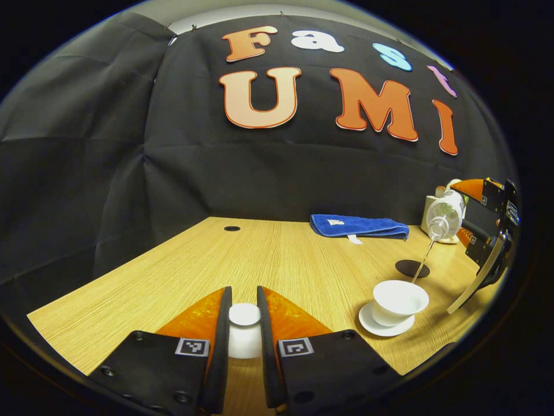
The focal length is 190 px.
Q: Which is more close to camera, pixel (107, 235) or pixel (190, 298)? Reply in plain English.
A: Pixel (190, 298), it seems.
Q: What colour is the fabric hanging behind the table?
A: Black
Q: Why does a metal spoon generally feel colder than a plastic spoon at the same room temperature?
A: Metal conducts heat away from the skin more quickly than plastic does.
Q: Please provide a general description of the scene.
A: Two gripper fingers with orange parts hold a small white object above a table. To the right, another gripper tilts a container so that liquid pours towards a cup on a saucer. A folded cloth lies further back, and large decorative letters are attached to the backdrop.
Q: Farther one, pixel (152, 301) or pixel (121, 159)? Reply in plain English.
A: Pixel (121, 159) is deeper.
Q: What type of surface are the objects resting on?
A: A light wooden tabletop
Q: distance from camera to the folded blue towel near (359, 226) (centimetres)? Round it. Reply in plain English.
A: 61 cm from the camera.
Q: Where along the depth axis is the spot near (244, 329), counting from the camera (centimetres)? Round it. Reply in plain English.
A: Estimated at 9 cm.
